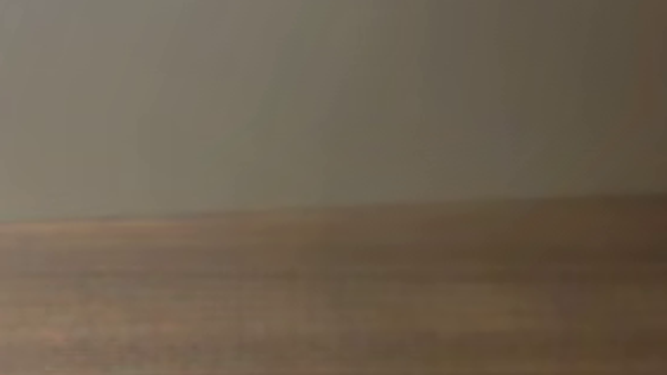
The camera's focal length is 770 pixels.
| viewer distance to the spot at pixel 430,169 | 65.3 cm |
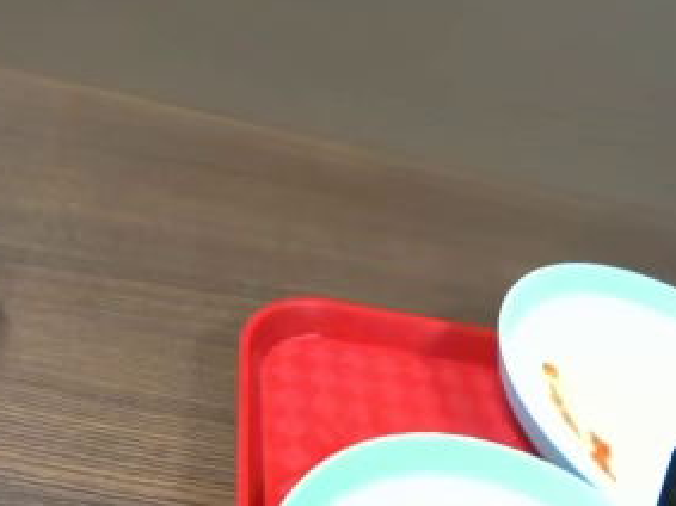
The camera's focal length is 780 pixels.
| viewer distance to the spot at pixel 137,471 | 30.2 cm |
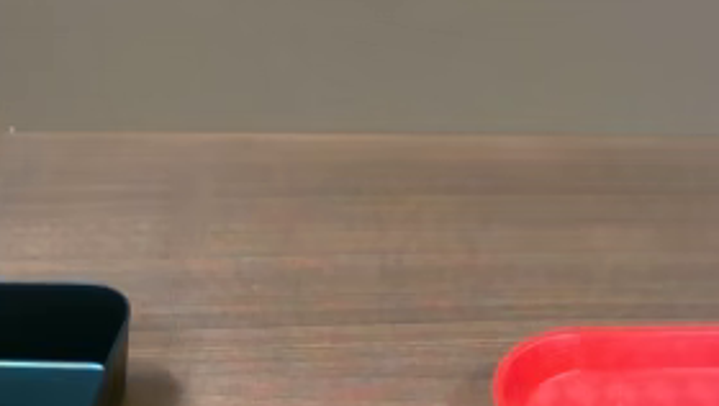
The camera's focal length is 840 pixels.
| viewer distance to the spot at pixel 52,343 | 37.3 cm |
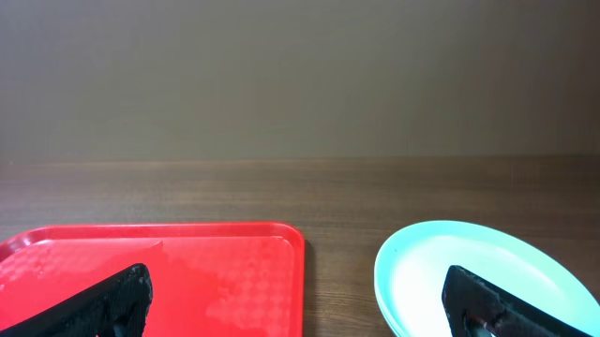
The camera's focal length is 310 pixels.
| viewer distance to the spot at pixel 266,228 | 40.3 cm |
